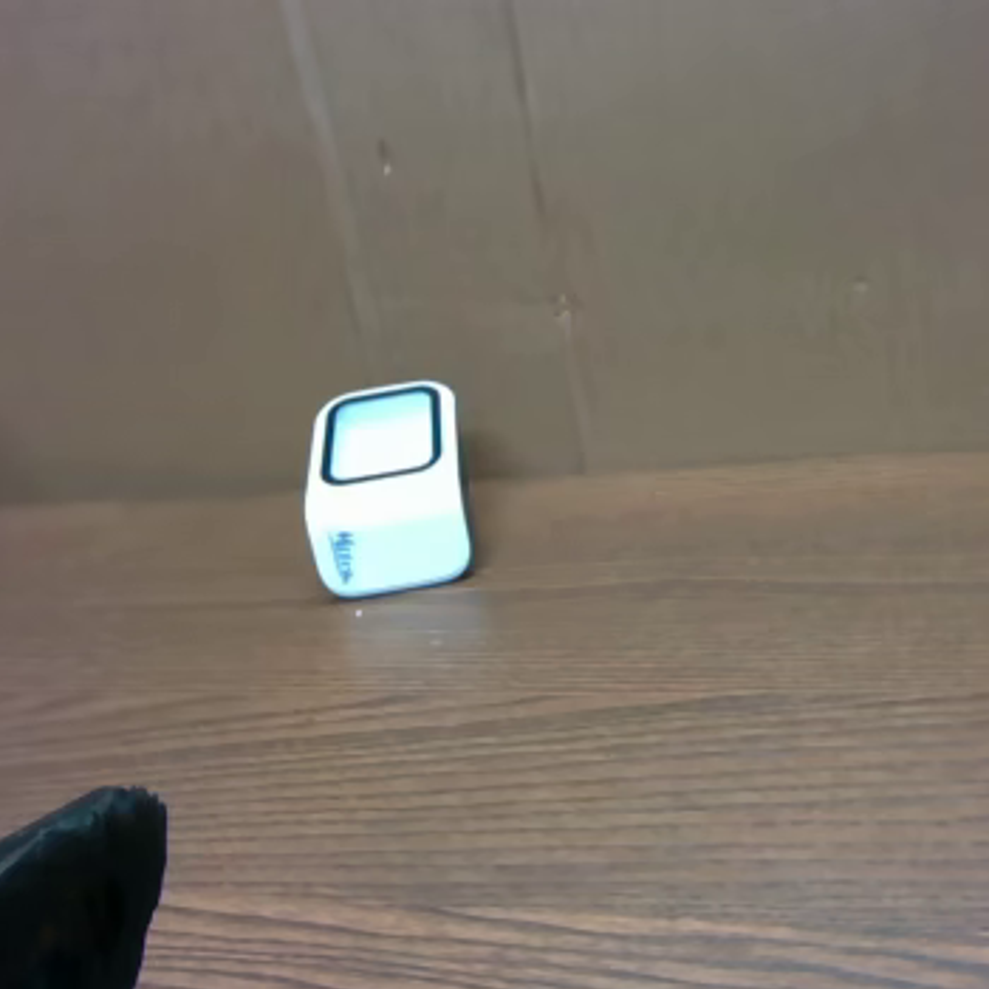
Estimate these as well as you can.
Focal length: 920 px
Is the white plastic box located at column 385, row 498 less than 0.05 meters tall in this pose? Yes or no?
No
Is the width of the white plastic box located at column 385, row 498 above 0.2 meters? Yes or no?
No
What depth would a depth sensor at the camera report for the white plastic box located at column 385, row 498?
0.504 meters
